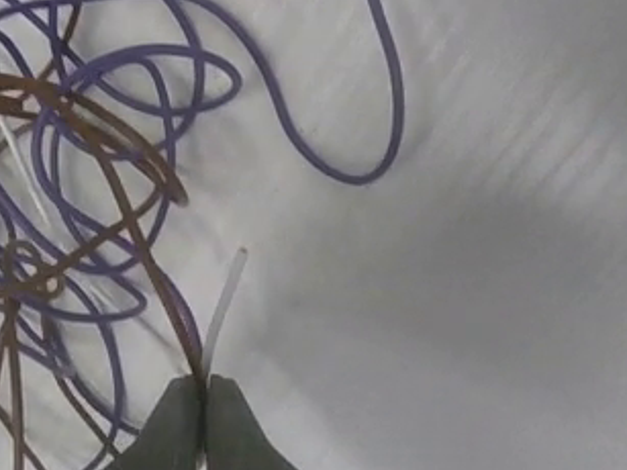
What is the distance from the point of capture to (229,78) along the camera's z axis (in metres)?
0.164

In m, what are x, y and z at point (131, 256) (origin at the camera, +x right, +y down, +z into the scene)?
(-0.041, 0.005, 0.176)

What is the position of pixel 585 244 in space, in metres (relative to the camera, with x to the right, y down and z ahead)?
(0.046, 0.002, 0.144)

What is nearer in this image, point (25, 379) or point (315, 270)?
point (315, 270)

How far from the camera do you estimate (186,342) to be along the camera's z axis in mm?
171

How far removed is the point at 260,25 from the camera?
0.161 metres

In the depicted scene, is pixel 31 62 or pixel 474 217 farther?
pixel 31 62

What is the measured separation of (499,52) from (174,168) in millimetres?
68

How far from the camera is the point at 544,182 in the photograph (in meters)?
0.145

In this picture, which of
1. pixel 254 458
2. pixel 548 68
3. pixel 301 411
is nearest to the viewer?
pixel 254 458

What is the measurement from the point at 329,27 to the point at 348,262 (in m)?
0.045

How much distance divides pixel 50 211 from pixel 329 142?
7.0 cm

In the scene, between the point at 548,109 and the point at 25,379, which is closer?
the point at 548,109

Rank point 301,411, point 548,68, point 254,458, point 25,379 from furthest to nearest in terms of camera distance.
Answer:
point 25,379
point 301,411
point 548,68
point 254,458

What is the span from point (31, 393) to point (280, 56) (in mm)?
104

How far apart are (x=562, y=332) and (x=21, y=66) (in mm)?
130

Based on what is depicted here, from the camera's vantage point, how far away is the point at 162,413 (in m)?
0.122

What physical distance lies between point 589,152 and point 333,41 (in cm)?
5.0

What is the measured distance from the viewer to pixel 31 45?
7.10 inches

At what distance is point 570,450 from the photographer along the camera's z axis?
148 mm

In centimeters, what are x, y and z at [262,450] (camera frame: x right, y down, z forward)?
(-0.7, 2.9, 10.6)

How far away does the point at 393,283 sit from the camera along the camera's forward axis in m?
0.156

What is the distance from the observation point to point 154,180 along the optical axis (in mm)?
172
